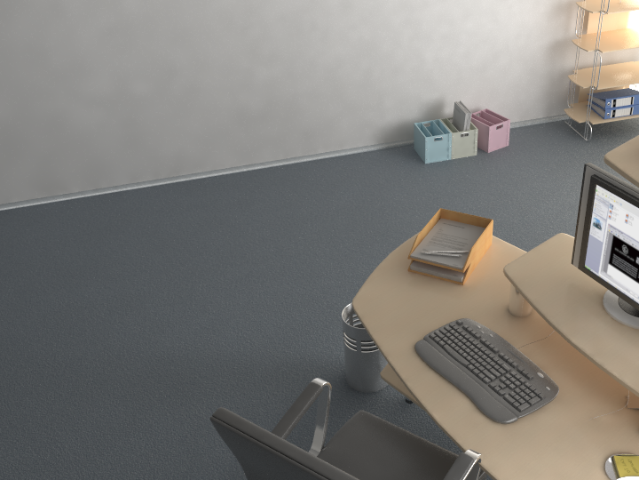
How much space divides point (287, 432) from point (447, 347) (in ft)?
2.04

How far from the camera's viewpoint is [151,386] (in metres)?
3.66

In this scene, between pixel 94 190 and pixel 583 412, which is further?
pixel 94 190

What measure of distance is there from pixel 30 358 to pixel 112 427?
0.72 metres

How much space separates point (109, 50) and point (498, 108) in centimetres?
267

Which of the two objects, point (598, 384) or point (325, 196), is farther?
point (325, 196)

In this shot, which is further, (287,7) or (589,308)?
(287,7)

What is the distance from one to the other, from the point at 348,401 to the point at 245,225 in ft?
5.49

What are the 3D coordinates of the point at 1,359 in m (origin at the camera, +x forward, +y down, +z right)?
(3.91, 0.59, -1.58)

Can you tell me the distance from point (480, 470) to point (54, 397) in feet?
6.95

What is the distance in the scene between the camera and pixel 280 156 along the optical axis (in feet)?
17.9

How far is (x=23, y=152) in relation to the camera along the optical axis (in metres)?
5.07

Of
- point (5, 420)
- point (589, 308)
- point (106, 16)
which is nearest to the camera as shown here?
point (589, 308)

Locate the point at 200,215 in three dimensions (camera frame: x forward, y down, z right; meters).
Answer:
(4.96, -0.15, -0.75)

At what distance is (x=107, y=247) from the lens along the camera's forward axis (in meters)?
4.72

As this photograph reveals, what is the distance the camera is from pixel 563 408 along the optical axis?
2356 mm

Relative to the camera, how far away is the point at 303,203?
16.4 feet

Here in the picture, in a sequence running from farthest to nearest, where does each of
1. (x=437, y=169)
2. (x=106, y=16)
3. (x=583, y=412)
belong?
(x=437, y=169) → (x=106, y=16) → (x=583, y=412)

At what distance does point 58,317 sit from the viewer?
416 centimetres

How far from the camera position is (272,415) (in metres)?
3.44

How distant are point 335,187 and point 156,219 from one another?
1158mm

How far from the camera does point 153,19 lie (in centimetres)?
482

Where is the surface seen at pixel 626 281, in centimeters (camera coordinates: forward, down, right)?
(240, 13, 94)
